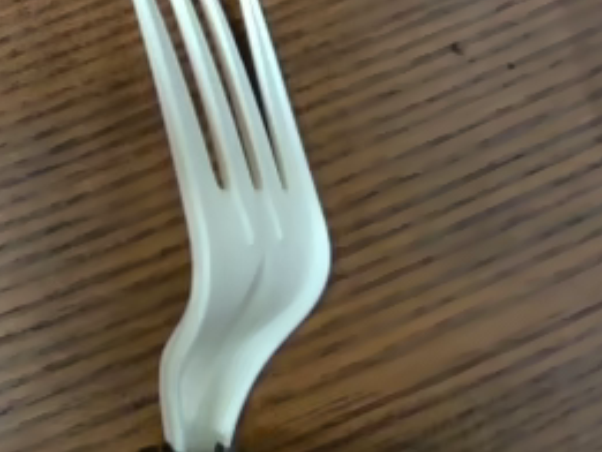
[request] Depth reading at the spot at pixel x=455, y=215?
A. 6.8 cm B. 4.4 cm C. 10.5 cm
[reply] C
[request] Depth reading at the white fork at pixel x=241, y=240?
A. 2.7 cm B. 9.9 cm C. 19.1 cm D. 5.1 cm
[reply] B
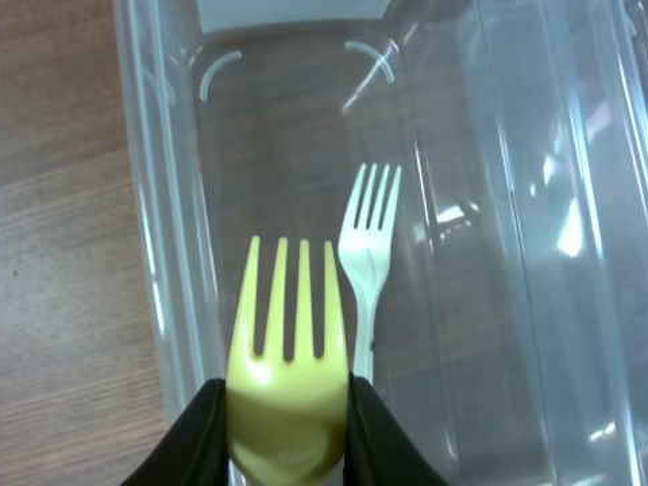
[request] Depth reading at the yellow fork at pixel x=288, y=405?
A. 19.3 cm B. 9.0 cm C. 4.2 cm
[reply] B
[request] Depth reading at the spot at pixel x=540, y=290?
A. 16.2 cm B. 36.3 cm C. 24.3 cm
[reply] C
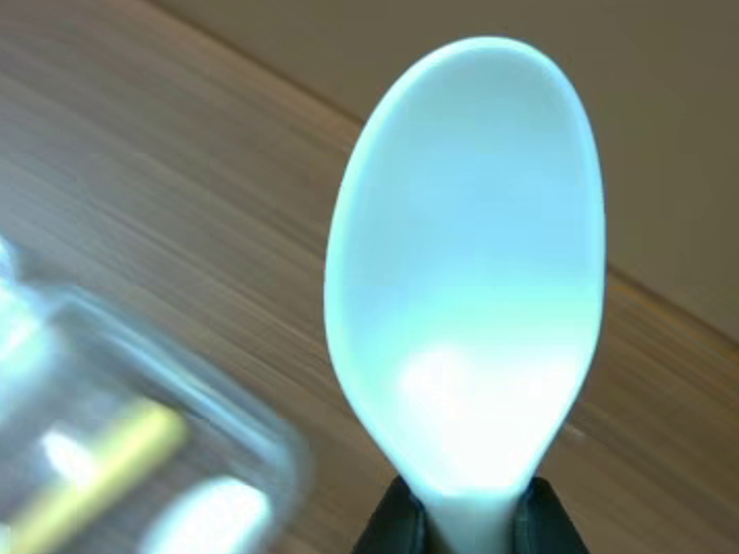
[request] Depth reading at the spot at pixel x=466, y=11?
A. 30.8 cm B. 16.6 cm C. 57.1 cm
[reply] A
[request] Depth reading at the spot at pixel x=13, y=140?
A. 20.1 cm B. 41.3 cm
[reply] B
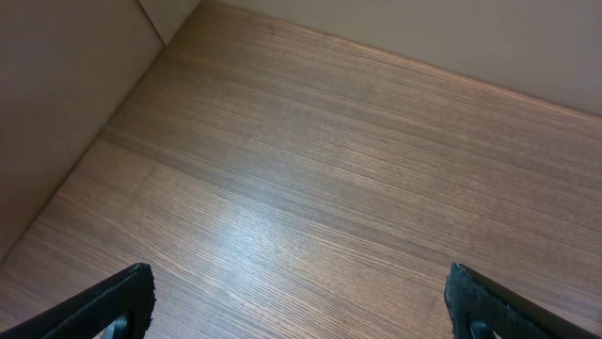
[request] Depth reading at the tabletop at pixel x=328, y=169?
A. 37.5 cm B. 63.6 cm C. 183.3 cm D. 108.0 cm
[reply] A
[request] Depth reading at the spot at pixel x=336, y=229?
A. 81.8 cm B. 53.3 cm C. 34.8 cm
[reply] C
